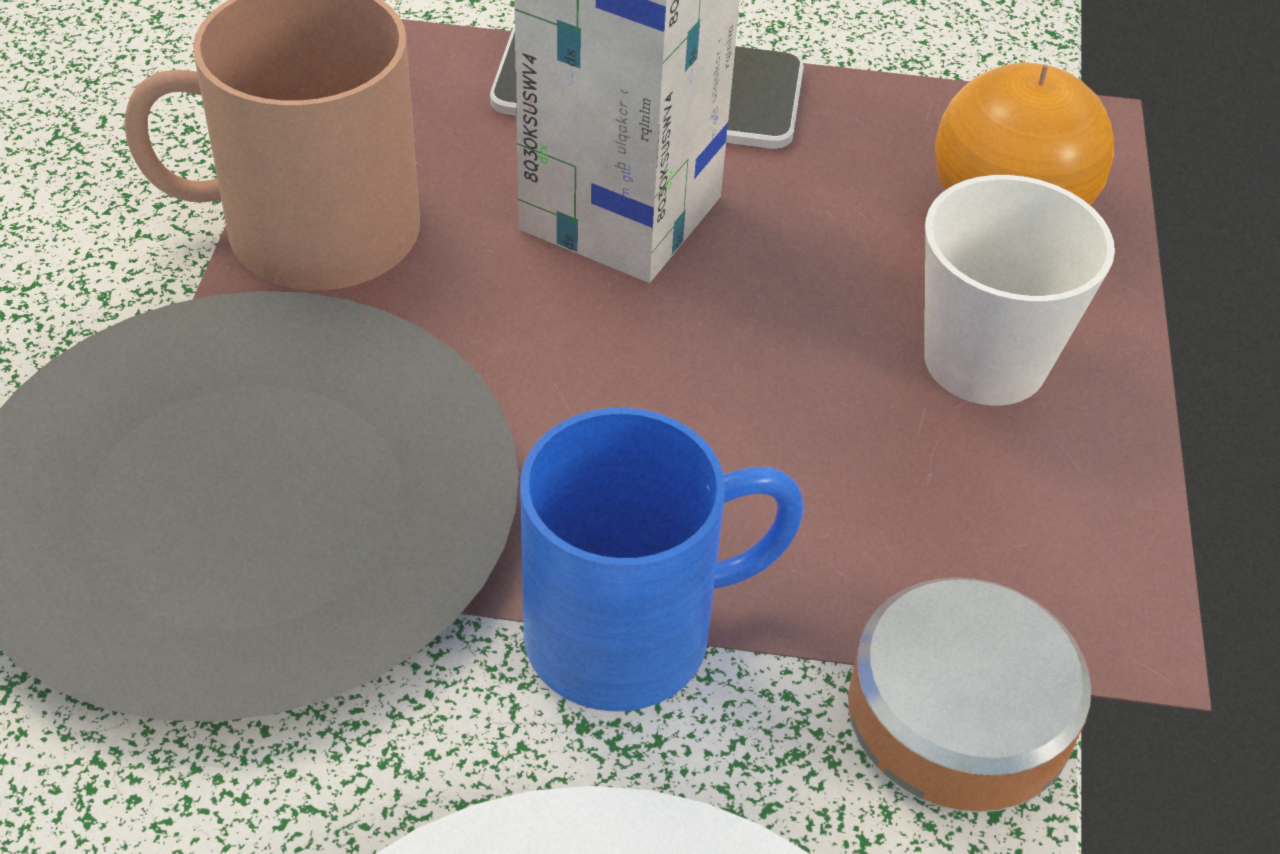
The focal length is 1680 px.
Kindly provide the distance between the can at (968, 694) and the cup at (1013, 257).
23.6 centimetres
Kindly provide the distance between point (1163, 273) and the mug at (303, 158).
169.6 centimetres
Kindly provide the distance between point (688, 550) and point (233, 242).
32.3 centimetres
Kindly provide the distance between point (199, 684) and point (714, 495).
20.2 centimetres
Kindly provide the distance between point (1250, 813) and point (1194, 233).
87.9 centimetres
So is the can at (968, 694) further from the camera than 40 centimetres, would you say?
Yes
What's the camera depth reading for point (1194, 233)?
225.4 centimetres
Measured from the camera, is point (714, 495) farther than the mug at (303, 158)?
No
